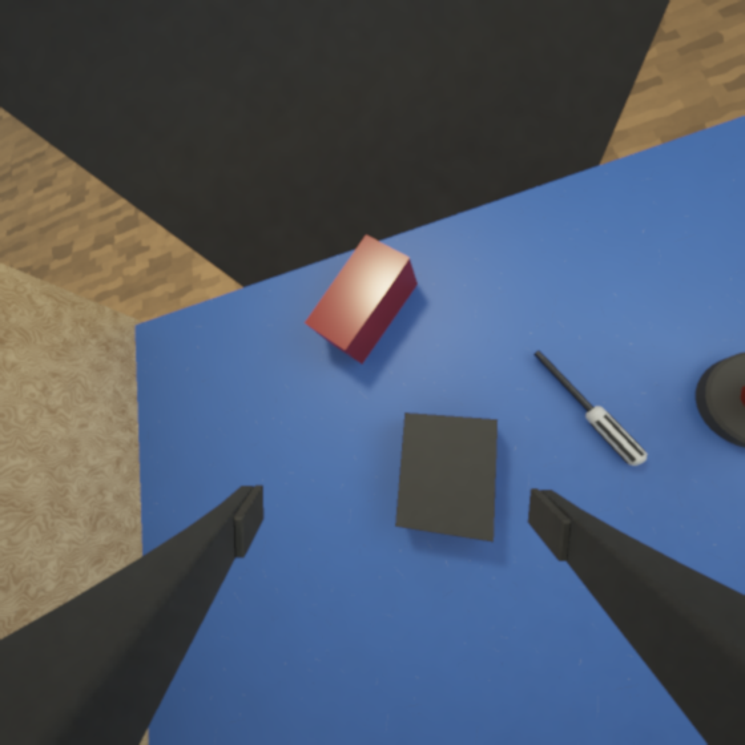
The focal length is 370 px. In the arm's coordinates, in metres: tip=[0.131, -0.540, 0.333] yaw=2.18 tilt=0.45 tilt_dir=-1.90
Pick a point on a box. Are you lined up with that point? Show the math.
Box: pixel (448, 475)
Where the gripper would land: (450, 471)
Gap right in the picture ≈ -0.002 m
Gap up in the picture ≈ -0.003 m
Picture right, in the arm's axes = (cos(yaw), sin(yaw)) = (cos(2.18), sin(2.18)) = (-0.572, 0.820)
Picture up, in the arm's axes = (-sin(yaw), cos(yaw)) = (-0.820, -0.572)
Move = gap right · picture right + gap up · picture up = -0.002 · (-0.572, 0.820) + (-0.003) · (-0.820, -0.572) = (0.004, 0.000) m
New position = tip + move = (0.131, -0.540) + (0.004, 0.000) = (0.135, -0.540) m
Distance to move = √(0.004² + 0.000²) = 0.004 m
Lined up (within 0.02 m)? 0.004 < 0.02, so yes
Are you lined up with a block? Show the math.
Block: pixel (363, 298)
Where the gripper would land: (450, 471)
Gap right in the picture ≈ -0.085 m
Gap up in the picture ≈ 0.180 m
Picture right, in the arm's axes = (cos(yaw), sin(yaw)) = (cos(2.18), sin(2.18)) = (-0.572, 0.820)
Picture up, in the arm's axes = (-sin(yaw), cos(yaw)) = (-0.820, -0.572)
Move = gap right · picture right + gap up · picture up = -0.085 · (-0.572, 0.820) + 0.180 · (-0.820, -0.572) = (-0.099, -0.173) m
New position = tip + move = (0.131, -0.540) + (-0.099, -0.173) = (0.032, -0.713) m
Distance to move = √((-0.099)² + (-0.173)²) = 0.199 m
Lined up (within 0.02 m)? 0.199 ≥ 0.02, so no
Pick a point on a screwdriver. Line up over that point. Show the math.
Screwdriver: pixel (600, 419)
Where the gripper would land: (450, 471)
Gap right in the picture ≈ 0.142 m
Gap up in the picture ≈ 0.052 m
Picture right, in the arm's axes = (cos(yaw), sin(yaw)) = (cos(2.18), sin(2.18)) = (-0.572, 0.820)
Picture up, in the arm's axes = (-sin(yaw), cos(yaw)) = (-0.820, -0.572)
Move = gap right · picture right + gap up · picture up = 0.142 · (-0.572, 0.820) + 0.052 · (-0.820, -0.572) = (-0.124, 0.087) m
New position = tip + move = (0.131, -0.540) + (-0.124, 0.087) = (0.007, -0.453) m
Distance to move = √((-0.124)² + 0.087²) = 0.151 m
Lined up before the move (within 0.02 m)? 0.151 ≥ 0.02, so no
